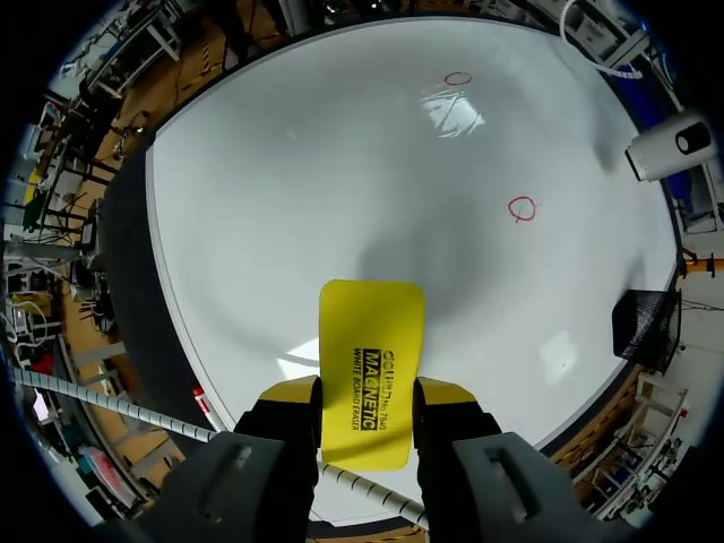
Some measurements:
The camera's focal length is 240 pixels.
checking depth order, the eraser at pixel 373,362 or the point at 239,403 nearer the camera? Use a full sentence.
Checking the eraser at pixel 373,362 against the point at 239,403, the one with less depth is the eraser at pixel 373,362.

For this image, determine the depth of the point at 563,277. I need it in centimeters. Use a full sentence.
The depth of the point at 563,277 is 17.6 centimeters.

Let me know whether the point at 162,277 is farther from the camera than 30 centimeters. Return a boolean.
False

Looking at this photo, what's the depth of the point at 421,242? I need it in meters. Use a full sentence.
Relative to the camera, the point at 421,242 sits at a depth of 0.179 meters.

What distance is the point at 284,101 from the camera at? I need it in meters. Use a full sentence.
The camera sees the point at 284,101 at a depth of 0.183 meters.

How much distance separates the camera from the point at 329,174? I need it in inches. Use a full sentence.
In this image, the depth of the point at 329,174 is roughly 7.1 inches.

